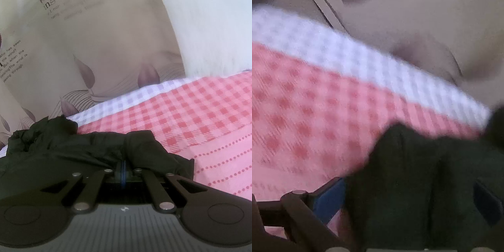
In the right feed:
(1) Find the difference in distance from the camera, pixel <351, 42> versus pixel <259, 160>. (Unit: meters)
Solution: 0.213 m
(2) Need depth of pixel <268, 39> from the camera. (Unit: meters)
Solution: 0.279 m
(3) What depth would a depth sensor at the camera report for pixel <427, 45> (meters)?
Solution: 0.399 m
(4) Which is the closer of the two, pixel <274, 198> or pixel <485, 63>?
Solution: pixel <274, 198>
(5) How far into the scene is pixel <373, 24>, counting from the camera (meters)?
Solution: 0.380 m
